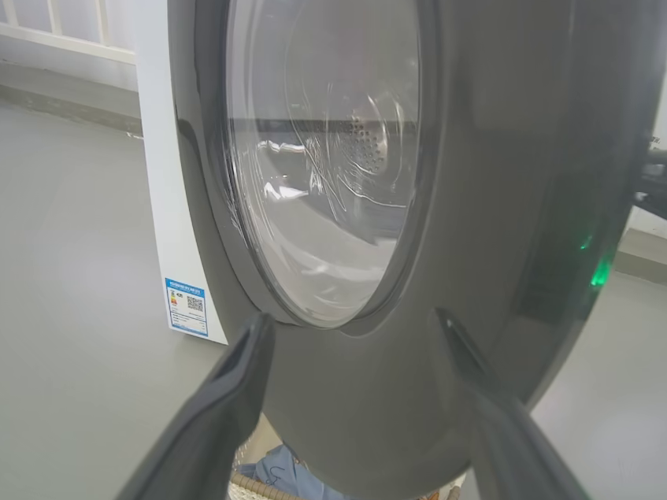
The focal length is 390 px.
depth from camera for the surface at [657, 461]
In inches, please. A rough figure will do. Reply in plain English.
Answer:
It's roughly 24 in from the lens.
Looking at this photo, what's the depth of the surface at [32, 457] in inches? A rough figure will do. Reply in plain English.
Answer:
Depth: 20 in.
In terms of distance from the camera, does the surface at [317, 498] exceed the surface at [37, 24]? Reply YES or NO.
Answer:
NO
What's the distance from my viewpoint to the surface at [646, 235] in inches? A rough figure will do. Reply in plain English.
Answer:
Its depth is about 47 in.
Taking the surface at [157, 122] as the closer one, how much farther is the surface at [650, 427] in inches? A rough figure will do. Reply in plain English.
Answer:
8 in farther.
